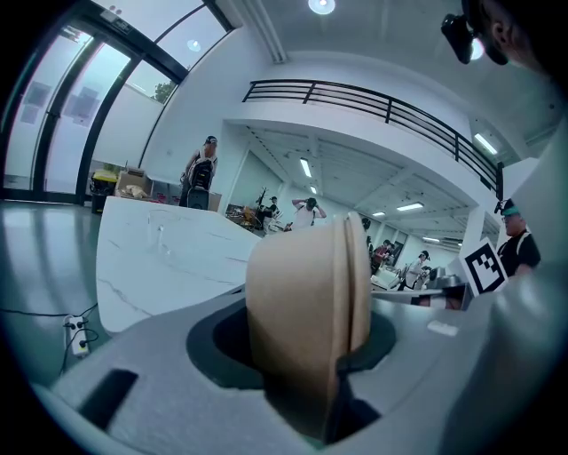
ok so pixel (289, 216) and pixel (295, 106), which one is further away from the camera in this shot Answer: pixel (289, 216)
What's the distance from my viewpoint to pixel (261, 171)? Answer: 444 centimeters
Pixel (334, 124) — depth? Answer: 169 centimeters
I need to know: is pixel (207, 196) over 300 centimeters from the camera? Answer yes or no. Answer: no
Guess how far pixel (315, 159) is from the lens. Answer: 341 centimeters
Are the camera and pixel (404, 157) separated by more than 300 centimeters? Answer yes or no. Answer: no
